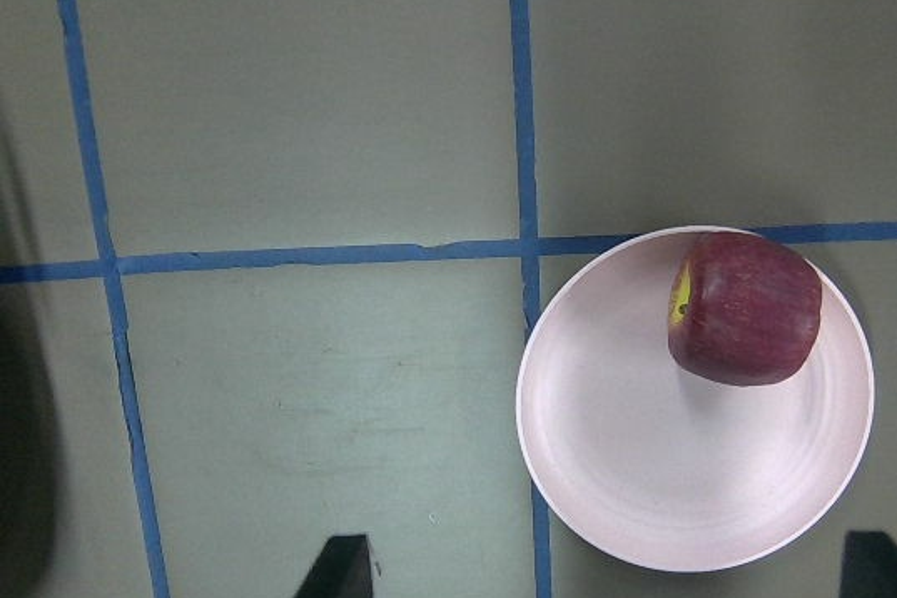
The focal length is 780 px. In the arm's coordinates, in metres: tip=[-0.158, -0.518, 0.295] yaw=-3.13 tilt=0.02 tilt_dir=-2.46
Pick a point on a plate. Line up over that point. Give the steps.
Plate: at (668, 481)
Where the gripper would land: (574, 332)
Offset right in the picture ≈ 0.055 m
Offset up in the picture ≈ -0.093 m
Picture right, in the arm's axes = (cos(yaw), sin(yaw)) = (cos(-3.13), sin(-3.13)) = (-1.000, -0.012)
Picture up, in the arm's axes = (-sin(yaw), cos(yaw)) = (0.012, -1.000)
Move = offset right × picture right + offset up × picture up = 0.055 × (-1.000, -0.012) + (-0.093) × (0.012, -1.000) = (-0.056, 0.092) m
Goal = tip + move = (-0.158, -0.518) + (-0.056, 0.092) = (-0.214, -0.426) m
Distance to move = √((-0.056)² + 0.092²) = 0.108 m
Lined up to begin with (within 0.02 m)? 0.108 ≥ 0.02, so no
